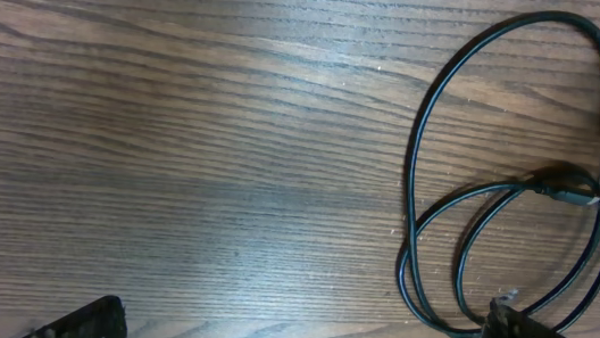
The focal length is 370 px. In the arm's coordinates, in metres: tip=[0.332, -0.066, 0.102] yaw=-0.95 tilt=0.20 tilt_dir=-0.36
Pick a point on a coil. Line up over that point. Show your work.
Coil: at (433, 155)
Spot straight below the gripper: (272, 182)
Offset right in the picture: about 0.090 m
Offset up in the picture: about 0.013 m
Picture right, in the arm's axes = (cos(yaw), sin(yaw)) = (cos(-0.95), sin(-0.95)) = (0.582, -0.813)
Picture up, in the arm's axes = (-sin(yaw), cos(yaw)) = (0.813, 0.582)
Move = offset right * picture right + offset up * picture up = 0.090 * (0.582, -0.813) + 0.013 * (0.813, 0.582) = (0.063, -0.066) m
New position = tip + move = (0.332, -0.066) + (0.063, -0.066) = (0.395, -0.132) m
Distance to move = sqrt(0.063^2 + (-0.066)^2) = 0.091 m
Already lined up (within 0.02 m)? 0.091 >= 0.02, so no
